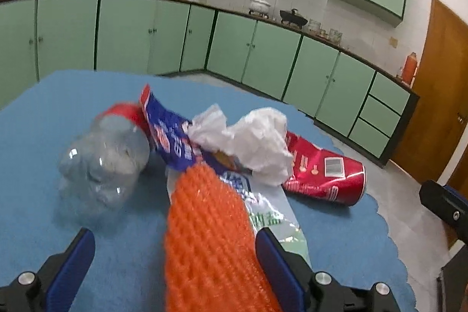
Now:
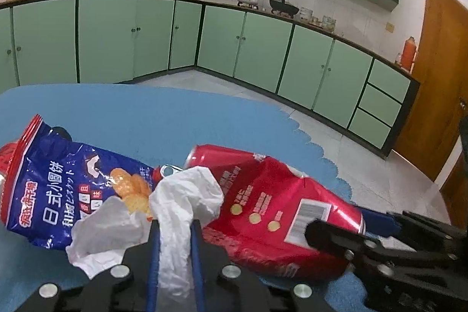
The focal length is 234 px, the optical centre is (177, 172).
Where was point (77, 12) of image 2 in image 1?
[98, 10]
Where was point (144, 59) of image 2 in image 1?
[157, 60]
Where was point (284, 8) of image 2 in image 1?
[294, 19]
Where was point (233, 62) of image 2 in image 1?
[242, 68]
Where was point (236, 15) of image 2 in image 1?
[248, 23]
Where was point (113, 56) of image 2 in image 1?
[129, 55]
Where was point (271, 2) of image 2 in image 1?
[281, 12]
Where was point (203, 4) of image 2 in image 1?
[216, 10]
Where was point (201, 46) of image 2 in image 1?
[211, 51]
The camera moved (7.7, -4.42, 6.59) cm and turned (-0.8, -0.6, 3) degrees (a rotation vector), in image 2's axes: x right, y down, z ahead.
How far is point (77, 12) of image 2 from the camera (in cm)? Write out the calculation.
Match in image 1: (98, 10)
Lens distortion: too large to triangulate
Depth by eye ≈ 112.6 cm
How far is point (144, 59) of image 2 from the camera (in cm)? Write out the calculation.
Match in image 1: (157, 60)
Lens distortion: too large to triangulate
Depth by eye ≈ 176.1 cm
